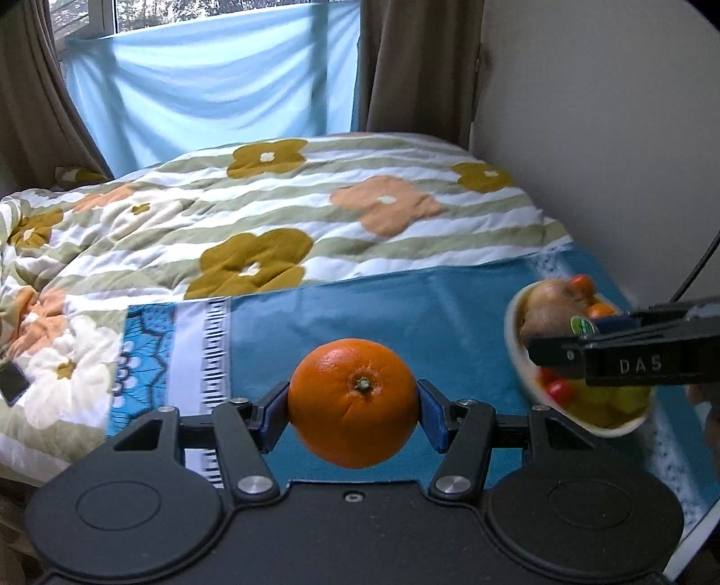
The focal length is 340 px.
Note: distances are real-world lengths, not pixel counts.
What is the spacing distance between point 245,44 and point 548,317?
1.49 metres

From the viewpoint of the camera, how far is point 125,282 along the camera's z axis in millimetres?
657

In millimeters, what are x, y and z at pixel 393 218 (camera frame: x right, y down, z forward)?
(97, -233, 815)

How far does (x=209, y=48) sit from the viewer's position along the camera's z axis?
0.97m

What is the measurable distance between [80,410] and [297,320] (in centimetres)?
45.5

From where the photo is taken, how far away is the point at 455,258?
0.73 metres

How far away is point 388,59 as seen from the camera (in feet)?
3.53

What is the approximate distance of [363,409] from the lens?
118mm

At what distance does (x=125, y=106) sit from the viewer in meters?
1.01

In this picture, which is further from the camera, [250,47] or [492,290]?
[250,47]

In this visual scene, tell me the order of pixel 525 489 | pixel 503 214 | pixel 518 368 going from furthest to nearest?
pixel 503 214
pixel 518 368
pixel 525 489

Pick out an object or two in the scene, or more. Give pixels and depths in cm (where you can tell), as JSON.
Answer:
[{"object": "bowl", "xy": [522, 360]}, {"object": "teal cloth", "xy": [360, 310], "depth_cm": 35.8}]

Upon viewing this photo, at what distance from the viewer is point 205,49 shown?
973mm

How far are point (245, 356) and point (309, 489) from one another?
26.8 cm

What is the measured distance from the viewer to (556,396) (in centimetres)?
25.7

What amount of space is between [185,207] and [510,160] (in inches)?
47.24

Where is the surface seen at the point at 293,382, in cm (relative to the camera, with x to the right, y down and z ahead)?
(-2.4, 2.8, 13.0)

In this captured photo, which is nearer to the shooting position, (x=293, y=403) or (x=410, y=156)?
(x=293, y=403)
